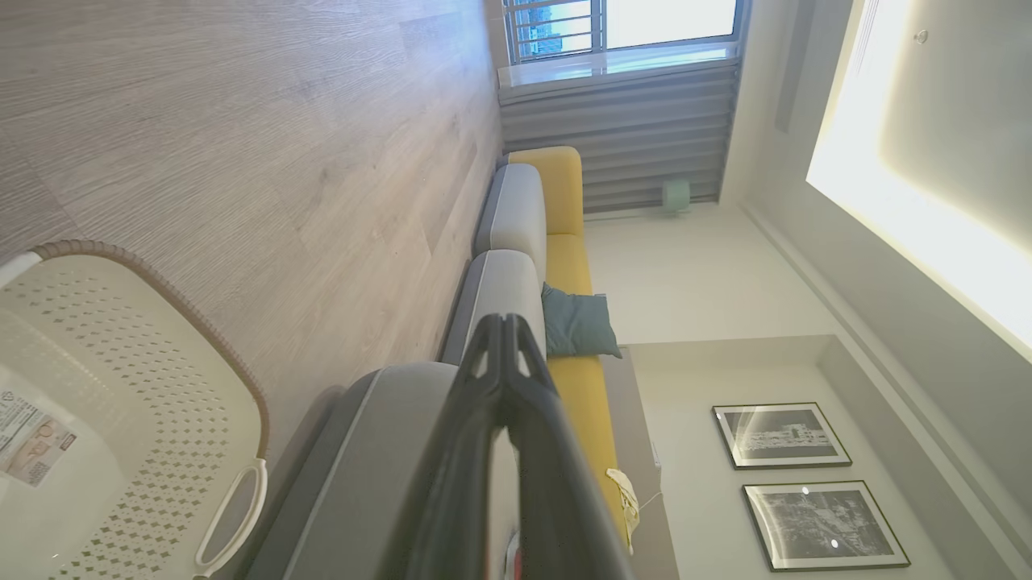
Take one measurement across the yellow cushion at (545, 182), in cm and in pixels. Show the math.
Physical size: about 67.8 cm
Endpoints: (544, 148), (549, 234)
Size in pixels = sqrt((549 - 544)^2 + (234 - 148)^2) = 86 px
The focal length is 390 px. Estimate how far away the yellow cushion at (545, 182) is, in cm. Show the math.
Distance from the camera = focal length * physical size / size in pixels = 390 * 67.8 / 86 = 307.5 cm
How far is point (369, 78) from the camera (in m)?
1.081
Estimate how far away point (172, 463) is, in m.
0.422
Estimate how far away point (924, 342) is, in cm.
205.7
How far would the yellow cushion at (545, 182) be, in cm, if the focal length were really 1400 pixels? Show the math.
Distance from the camera = focal length * physical size / size in pixels = 1400 * 67.8 / 86 = 1103.7 cm
